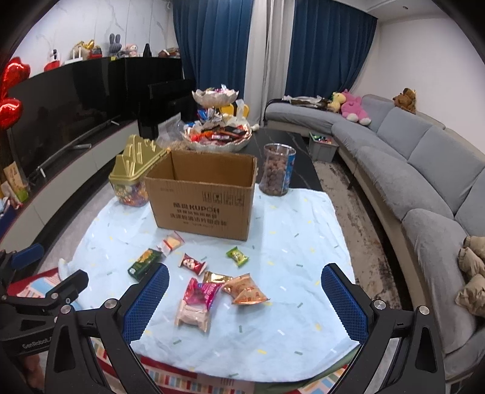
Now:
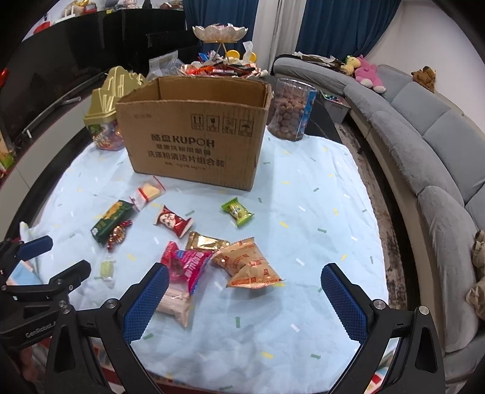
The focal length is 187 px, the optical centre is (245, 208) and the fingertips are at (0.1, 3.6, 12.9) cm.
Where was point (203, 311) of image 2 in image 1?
[217, 322]
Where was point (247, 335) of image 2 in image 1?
[247, 338]
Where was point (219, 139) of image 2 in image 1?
[222, 208]
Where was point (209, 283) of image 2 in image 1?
[220, 304]
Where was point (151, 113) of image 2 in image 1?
[173, 188]
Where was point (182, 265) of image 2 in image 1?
[202, 292]
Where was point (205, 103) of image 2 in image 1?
[212, 185]
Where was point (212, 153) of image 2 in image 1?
[217, 216]
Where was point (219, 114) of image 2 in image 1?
[221, 192]
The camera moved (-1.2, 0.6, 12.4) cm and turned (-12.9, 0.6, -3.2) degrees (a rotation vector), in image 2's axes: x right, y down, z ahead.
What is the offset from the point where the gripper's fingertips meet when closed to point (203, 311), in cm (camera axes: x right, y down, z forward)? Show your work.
In image 1: (217, 322)
Lens distortion: too large to triangulate
Depth by eye: about 19.7 cm
Right of the camera: about -5.0 cm
Down from the camera: about 12.4 cm
From the fingertips = (right, down, depth) - fingertips = (-5.0, 12.4, 19.7) - (0.1, 3.6, 12.9) = (-5.1, 8.8, 6.8) cm
Between the fingers? no
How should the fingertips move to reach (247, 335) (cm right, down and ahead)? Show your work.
In image 1: (247, 338)
Lens distortion: too large to triangulate
Depth by eye: about 18.4 cm
Right of the camera: about 0.3 cm
Down from the camera: about 15.0 cm
From the fingertips = (right, down, depth) - fingertips = (0.3, 15.0, 18.4) - (0.1, 3.6, 12.9) = (0.2, 11.4, 5.5) cm
Between the fingers? no
